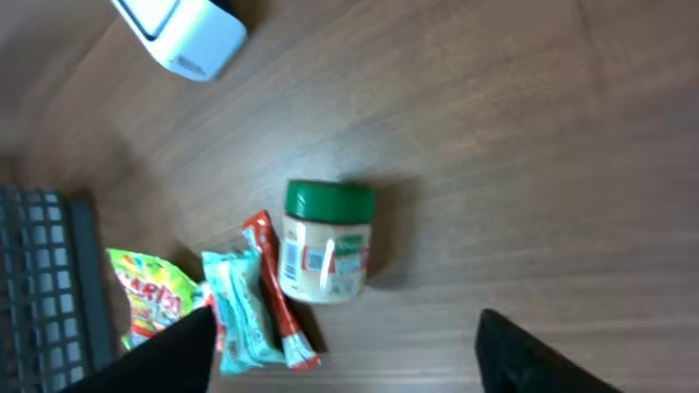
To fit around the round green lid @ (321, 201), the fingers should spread 27 mm.
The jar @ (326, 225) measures 62 mm across.
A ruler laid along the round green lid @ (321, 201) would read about 63 mm.
